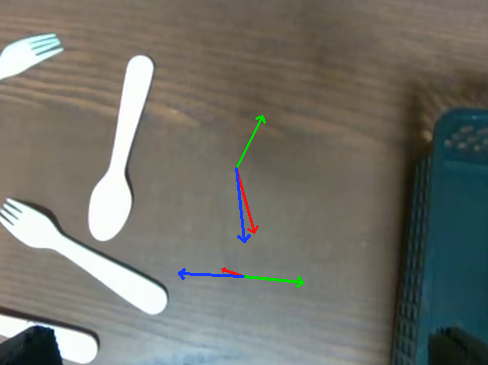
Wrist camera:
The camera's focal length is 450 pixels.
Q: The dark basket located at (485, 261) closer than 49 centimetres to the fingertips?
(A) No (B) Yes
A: (B)
